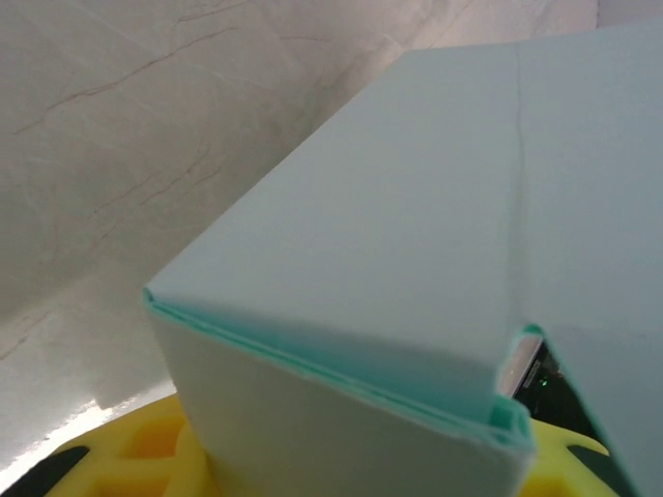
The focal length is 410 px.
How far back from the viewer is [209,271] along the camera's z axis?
6.1 cm

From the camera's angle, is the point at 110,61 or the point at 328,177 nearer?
the point at 328,177

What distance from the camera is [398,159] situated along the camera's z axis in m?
0.078

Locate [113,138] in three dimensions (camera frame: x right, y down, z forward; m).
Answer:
(-0.059, -0.031, 0.112)

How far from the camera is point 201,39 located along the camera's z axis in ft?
0.413

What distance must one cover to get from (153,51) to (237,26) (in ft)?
0.105

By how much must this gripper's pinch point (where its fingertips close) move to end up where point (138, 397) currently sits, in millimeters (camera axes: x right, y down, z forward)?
(-60, 12, 36)

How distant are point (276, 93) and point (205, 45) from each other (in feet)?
0.101

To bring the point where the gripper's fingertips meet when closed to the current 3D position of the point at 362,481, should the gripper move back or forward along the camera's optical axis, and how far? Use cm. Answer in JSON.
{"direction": "back", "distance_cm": 3.8}

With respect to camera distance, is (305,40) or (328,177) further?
(305,40)

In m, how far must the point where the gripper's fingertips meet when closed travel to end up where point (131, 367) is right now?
0.069

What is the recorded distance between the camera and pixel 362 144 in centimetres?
8.3

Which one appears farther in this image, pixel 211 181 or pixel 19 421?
pixel 211 181

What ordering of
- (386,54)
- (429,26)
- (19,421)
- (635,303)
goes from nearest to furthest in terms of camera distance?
(635,303) < (19,421) < (386,54) < (429,26)

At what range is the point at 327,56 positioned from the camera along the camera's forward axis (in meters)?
0.165

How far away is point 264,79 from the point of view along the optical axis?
0.145 meters

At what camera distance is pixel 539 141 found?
79 mm

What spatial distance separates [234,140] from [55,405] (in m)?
0.096

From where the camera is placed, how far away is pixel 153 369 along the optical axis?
13.1 cm

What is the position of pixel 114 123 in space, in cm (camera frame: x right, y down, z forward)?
(-5.8, -3.5, 11.2)

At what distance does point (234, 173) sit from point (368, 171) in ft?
0.256

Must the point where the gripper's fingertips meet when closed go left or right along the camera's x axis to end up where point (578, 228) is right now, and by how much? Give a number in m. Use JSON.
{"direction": "right", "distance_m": 0.038}

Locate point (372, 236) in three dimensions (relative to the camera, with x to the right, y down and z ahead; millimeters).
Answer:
(7, -2, 63)

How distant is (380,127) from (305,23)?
0.303 feet

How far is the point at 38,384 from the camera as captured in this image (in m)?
0.108

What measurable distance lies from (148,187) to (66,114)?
0.091 ft

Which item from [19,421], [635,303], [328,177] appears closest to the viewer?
[635,303]
